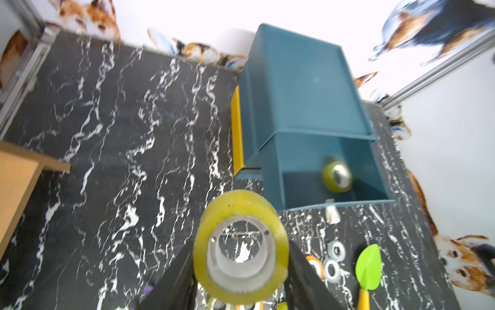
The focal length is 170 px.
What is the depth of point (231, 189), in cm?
40.9
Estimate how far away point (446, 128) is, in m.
0.592
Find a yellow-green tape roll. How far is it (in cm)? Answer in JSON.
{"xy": [239, 283], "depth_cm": 8.6}
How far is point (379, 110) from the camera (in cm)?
70.9
